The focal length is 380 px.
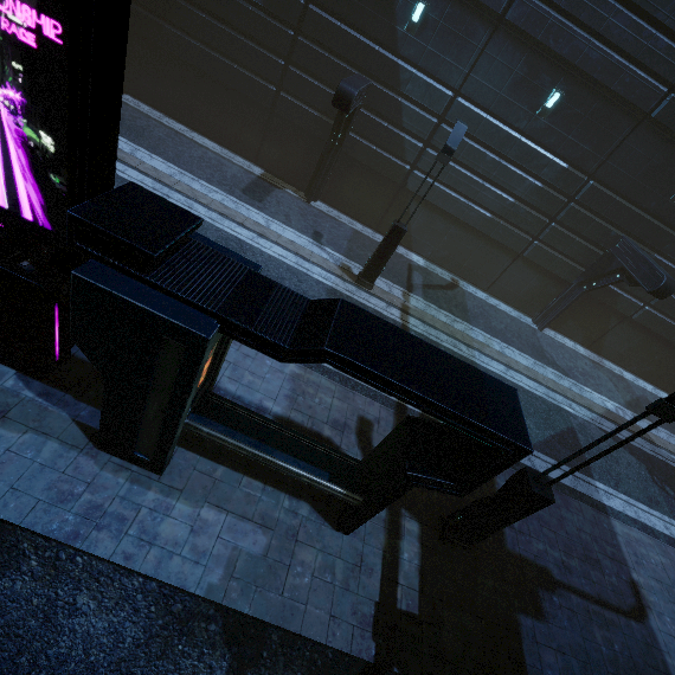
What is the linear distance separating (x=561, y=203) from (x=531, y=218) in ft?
3.84

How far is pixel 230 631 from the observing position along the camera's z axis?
565cm

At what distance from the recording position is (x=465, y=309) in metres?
15.7

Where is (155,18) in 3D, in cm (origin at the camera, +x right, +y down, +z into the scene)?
(-666, -1169, 1345)

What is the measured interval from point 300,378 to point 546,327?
44.3 ft

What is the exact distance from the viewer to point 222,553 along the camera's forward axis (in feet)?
19.5

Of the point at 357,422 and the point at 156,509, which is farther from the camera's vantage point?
the point at 357,422

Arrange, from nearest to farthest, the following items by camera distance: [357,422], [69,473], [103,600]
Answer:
[103,600]
[69,473]
[357,422]

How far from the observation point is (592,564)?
924cm

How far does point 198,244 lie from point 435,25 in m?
12.8

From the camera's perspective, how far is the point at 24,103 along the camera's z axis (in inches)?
149

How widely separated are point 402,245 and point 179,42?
38.4ft

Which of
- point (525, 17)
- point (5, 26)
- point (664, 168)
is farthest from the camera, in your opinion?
point (664, 168)

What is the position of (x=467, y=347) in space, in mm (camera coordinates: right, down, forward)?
(4645, 333, 13638)

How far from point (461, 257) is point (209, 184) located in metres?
11.0

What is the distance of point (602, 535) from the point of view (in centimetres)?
1006

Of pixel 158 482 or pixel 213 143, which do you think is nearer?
pixel 158 482

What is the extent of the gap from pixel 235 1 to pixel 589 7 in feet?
37.5

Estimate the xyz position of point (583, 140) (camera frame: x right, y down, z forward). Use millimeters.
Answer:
(8917, -7188, 13568)

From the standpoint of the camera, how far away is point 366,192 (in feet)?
52.7

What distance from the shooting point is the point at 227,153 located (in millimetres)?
15731

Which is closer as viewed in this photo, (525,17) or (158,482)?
(158,482)

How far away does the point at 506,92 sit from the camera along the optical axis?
43.0 ft
